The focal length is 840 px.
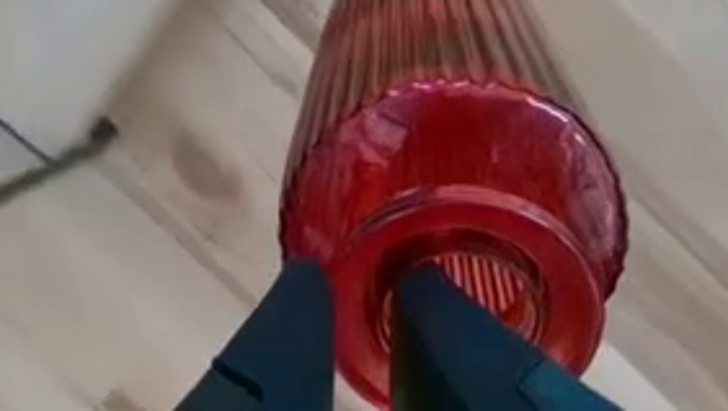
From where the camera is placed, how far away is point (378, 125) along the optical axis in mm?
117

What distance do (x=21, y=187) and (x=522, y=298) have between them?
280mm

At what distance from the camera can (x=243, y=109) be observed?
12.74 inches

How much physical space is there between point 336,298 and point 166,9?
21.3 centimetres

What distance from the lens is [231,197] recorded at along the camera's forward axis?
13.10 inches

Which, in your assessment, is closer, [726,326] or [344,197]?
[344,197]

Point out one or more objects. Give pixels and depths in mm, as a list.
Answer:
- red ribbed vase (427,130): 117 mm

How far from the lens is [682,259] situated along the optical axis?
32.1 centimetres

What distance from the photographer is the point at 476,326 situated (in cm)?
8.5

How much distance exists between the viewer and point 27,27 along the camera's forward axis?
278mm

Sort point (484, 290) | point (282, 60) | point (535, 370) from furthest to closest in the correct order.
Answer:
point (282, 60), point (484, 290), point (535, 370)

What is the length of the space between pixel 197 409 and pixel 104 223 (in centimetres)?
29.0

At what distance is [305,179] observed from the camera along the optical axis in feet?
0.39

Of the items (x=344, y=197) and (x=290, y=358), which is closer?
(x=290, y=358)

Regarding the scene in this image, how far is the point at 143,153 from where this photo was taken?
0.33 m

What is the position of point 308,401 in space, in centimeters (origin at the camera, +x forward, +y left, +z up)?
(6.9, 0.5, -1.6)

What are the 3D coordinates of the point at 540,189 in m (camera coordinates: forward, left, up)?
(0.119, -0.024, 0.002)

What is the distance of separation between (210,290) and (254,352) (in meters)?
0.27
